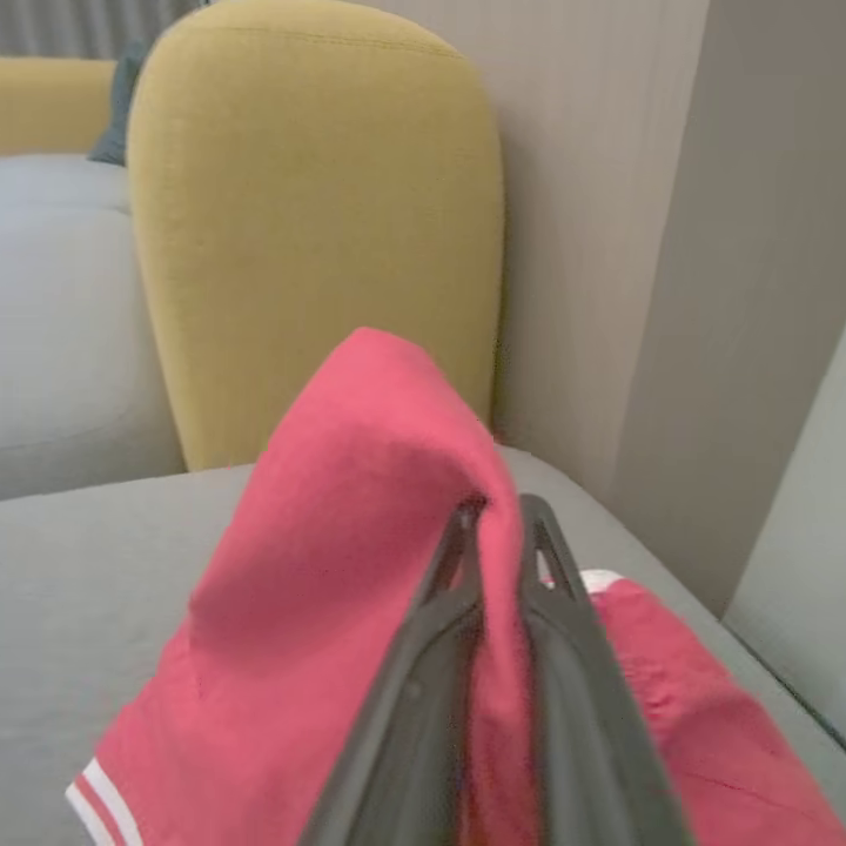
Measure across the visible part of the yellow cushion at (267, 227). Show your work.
Physical size: about 29.5 cm
Edges: (139, 246), (502, 194)
Apparent size = sqrt((502 - 139)^2 + (246 - 194)^2) = 367 px
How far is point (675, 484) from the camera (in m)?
0.50
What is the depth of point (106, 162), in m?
1.86
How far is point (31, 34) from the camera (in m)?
2.50
